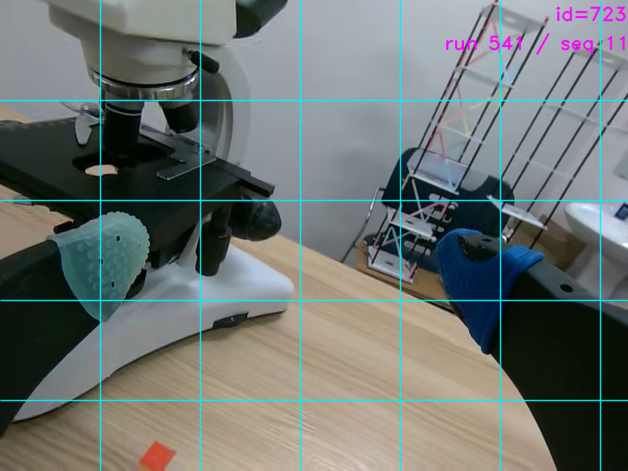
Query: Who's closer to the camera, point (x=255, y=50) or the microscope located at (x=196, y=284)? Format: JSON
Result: {"estimate": "microscope located at (x=196, y=284)"}
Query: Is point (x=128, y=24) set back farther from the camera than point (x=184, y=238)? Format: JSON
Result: {"estimate": false}
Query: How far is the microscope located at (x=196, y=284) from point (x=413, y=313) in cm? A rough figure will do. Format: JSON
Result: {"estimate_cm": 35}
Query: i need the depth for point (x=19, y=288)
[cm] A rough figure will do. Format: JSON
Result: {"estimate_cm": 8}
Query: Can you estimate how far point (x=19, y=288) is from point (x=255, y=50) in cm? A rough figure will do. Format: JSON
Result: {"estimate_cm": 124}
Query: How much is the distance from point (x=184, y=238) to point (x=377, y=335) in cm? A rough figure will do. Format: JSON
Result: {"estimate_cm": 29}
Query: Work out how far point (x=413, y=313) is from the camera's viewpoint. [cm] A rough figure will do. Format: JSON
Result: {"estimate_cm": 59}
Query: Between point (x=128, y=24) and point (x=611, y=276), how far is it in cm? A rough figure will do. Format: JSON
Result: {"estimate_cm": 234}
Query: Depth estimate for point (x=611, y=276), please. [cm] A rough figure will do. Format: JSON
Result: {"estimate_cm": 190}
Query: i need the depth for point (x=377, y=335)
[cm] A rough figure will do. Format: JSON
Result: {"estimate_cm": 51}
